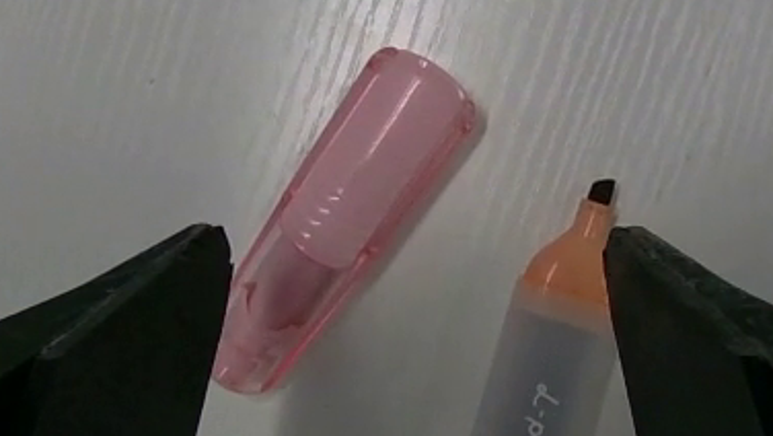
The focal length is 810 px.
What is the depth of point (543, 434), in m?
0.174
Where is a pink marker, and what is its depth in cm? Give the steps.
Location: (381, 157)
Edges: (230, 387), (438, 69)
Size in pixels = √((438 - 230)² + (387 - 69)²) = 380 px
Physical size ≈ 8.6 cm
Depth = focal length · physical size / size in pixels = 810 · 8.6 / 380 = 18.3 cm
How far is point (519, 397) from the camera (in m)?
0.175
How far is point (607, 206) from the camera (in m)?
0.173
